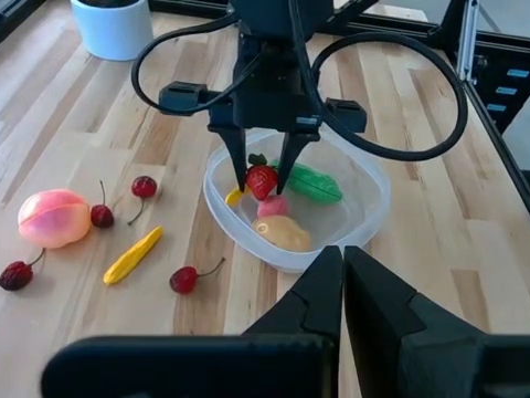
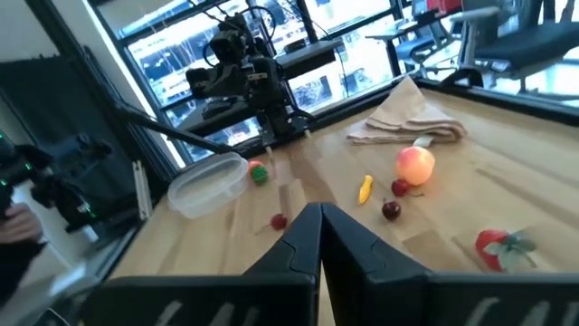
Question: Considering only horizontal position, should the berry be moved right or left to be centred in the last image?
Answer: left

